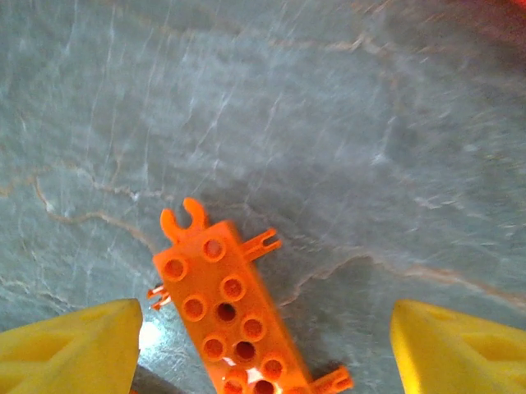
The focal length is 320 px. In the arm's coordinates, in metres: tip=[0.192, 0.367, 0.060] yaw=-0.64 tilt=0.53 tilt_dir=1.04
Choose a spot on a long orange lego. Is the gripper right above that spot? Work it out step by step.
Long orange lego: at (226, 312)
Going straight down, the gripper lands at: (273, 286)
Offset right in the image: about -0.018 m
Offset up in the image: about -0.009 m
Image right, in the arm's axes = (cos(yaw), sin(yaw)) = (cos(-0.64), sin(-0.64)) = (0.802, -0.597)
Image up, in the arm's axes = (-sin(yaw), cos(yaw)) = (0.597, 0.802)
Move = offset right * image right + offset up * image up = -0.018 * (0.802, -0.597) + (-0.009) * (0.597, 0.802) = (-0.020, 0.004) m
New position = tip + move = (0.192, 0.367) + (-0.020, 0.004) = (0.172, 0.371) m
Length of the move = sqrt((-0.020)^2 + 0.004^2) = 0.02040 m
Lined up (within 0.02 m)? 0.02040 >= 0.02, so no
